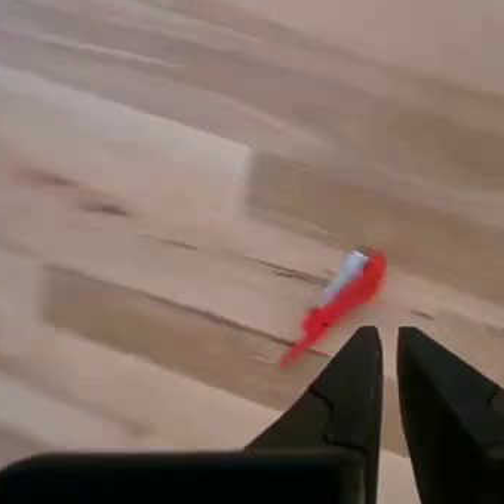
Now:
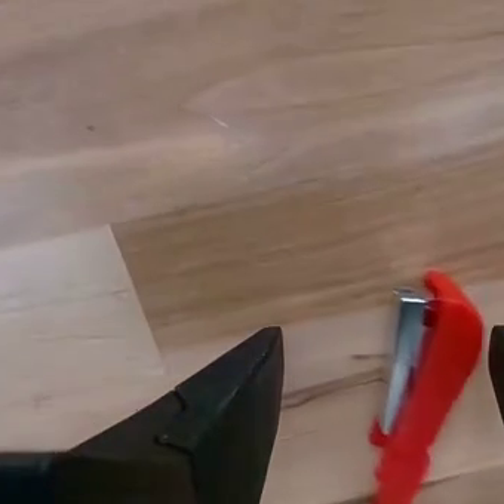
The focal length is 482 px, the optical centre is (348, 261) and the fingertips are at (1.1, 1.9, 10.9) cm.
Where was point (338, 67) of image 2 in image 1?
[387, 140]
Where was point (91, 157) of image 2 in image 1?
[259, 114]
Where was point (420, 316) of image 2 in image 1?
[361, 265]
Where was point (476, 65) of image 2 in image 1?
[448, 174]
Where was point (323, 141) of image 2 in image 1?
[364, 166]
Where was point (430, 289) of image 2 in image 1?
[371, 255]
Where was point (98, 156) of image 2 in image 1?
[263, 115]
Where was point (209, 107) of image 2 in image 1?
[323, 125]
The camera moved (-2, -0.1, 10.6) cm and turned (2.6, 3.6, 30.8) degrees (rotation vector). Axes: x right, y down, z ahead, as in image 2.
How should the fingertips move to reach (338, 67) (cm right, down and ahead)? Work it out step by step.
Same point in image 1: (387, 140)
Lens distortion: small
With the camera's turn undone = (387, 140) rotated by (-2.6, -3.6, -30.8) degrees = (297, 167)
Shift in y = 167 - 67 = 100 px
Pixels from centre = 167 - 261 = -94 px
Depth = (focal length × move down - pixels from centre × move ahead) / shift = (482 × (-0.1) - (-94) × 10.6) / 100 = (-48.2 - (-996.4)) / 100 = 948.2 / 100 = 9.5 cm
Right of the camera = (x - centre x) × depth / focal length = (338 - 348) × 9.5 / 482 = -0.2 cm
Down from the camera = (y - centre y) × depth / focal length = (67 - 261) × 9.5 / 482 = -3.8 cm
From the fingertips = (right, down, depth) - fingertips = (-0.2, -3.8, 9.5) - (1.1, 1.9, 10.9) = (-1.3, -5.7, -1.4) cm
Would closing now pinch that exact spot? no
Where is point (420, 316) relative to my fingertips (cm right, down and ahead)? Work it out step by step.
Same point in image 1: (361, 265)
Lens distortion: small
With the camera's turn undone = (361, 265) rotated by (-2.6, -3.6, -30.8) degrees = (338, 287)
Shift in x = 338 - 420 = -82 px
Pixels from centre = 338 - 348 = -10 px
Depth = (focal length × move right - pixels from centre × move ahead) / shift = (482 × (-2) - (-10) × 10.6) / (-82) = (-964 - (-106)) / (-82) = -858 / (-82) = 10.5 cm
Right of the camera = (x - centre x) × depth / focal length = (420 - 348) × 10.5 / 482 = 1.6 cm
Down from the camera = (y - centre y) × depth / focal length = (316 - 261) × 10.5 / 482 = 1.2 cm
From the fingertips = (right, down, depth) - fingertips = (1.6, 1.2, 10.5) - (1.1, 1.9, 10.9) = (0.5, -0.7, -0.4) cm
Would closing now pinch that exact spot? yes
